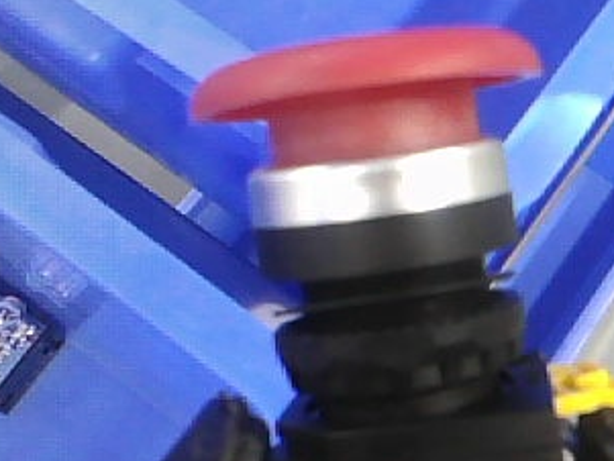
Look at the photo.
* **the spot at pixel 376,156 to the spot at pixel 351,25 dist (centimetres):** 34
* **the spot at pixel 351,25 range from camera (centimetres):** 43
* **less depth (the spot at pixel 294,123 vs the spot at pixel 9,380):** spot at pixel 294,123
* **depth excess of the spot at pixel 39,25 over the spot at pixel 376,156 (centimetres):** 18
* **lens-to-spot at pixel 459,335 distance (centimetres):** 10
